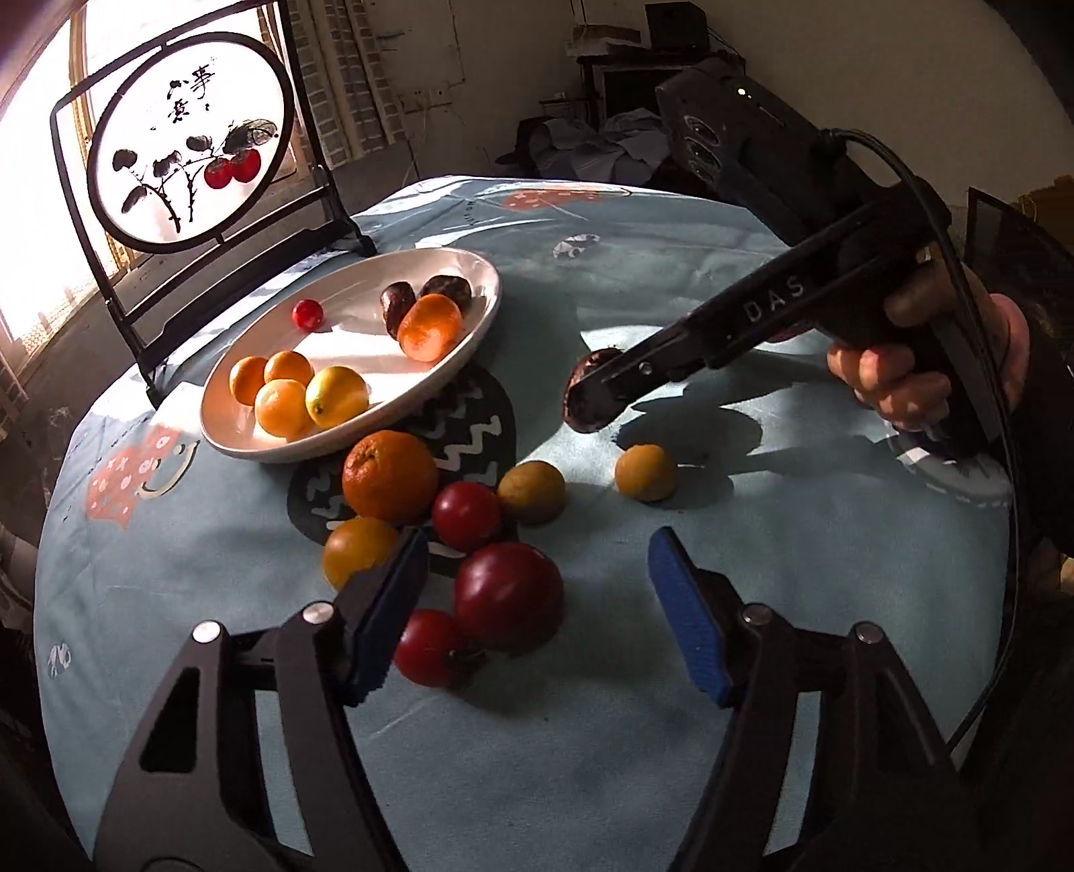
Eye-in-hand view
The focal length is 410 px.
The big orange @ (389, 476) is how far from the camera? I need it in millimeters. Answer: Maybe 172 millimeters.
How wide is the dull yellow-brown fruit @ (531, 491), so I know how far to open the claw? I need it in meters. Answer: About 0.029 meters.
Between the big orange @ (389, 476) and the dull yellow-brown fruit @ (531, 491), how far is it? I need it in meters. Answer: Around 0.062 meters.
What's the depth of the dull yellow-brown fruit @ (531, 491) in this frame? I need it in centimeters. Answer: Its depth is about 17.0 centimeters.
